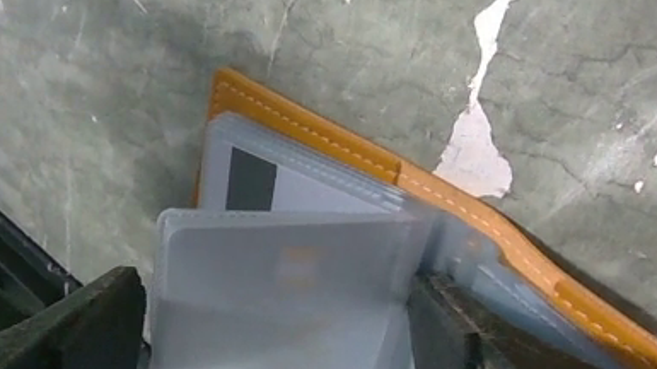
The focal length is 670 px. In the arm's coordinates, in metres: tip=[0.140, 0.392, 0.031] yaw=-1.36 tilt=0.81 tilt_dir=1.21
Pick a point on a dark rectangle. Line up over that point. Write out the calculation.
Dark rectangle: pixel (250, 192)
Where the gripper would land: (289, 276)
Gap right in the image ~ -0.023 m
Gap up in the image ~ 0.009 m
Image right, in the arm's axes = (cos(yaw), sin(yaw)) = (cos(-1.36), sin(-1.36)) = (0.209, -0.978)
Image up, in the arm's axes = (-sin(yaw), cos(yaw)) = (0.978, 0.209)
Move = gap right * image right + gap up * image up = -0.023 * (0.209, -0.978) + 0.009 * (0.978, 0.209) = (0.004, 0.024) m
Goal = tip + move = (0.140, 0.392) + (0.004, 0.024) = (0.144, 0.416) m
Length of the move = sqrt(0.004**2 + 0.024**2) = 0.024 m
Lined up to begin with (within 0.02 m)? 0.024 >= 0.02, so no
